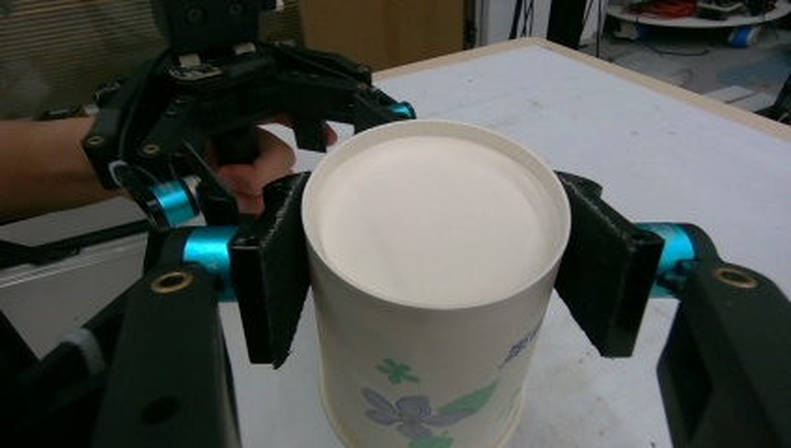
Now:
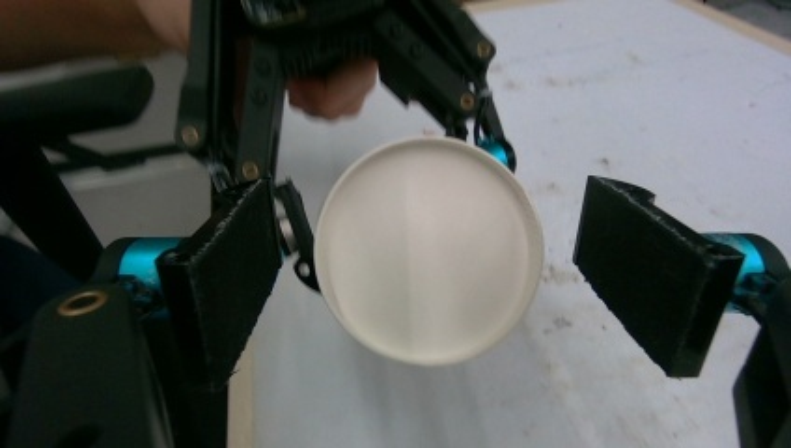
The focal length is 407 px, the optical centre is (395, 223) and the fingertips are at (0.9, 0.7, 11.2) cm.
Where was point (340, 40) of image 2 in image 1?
[250, 93]
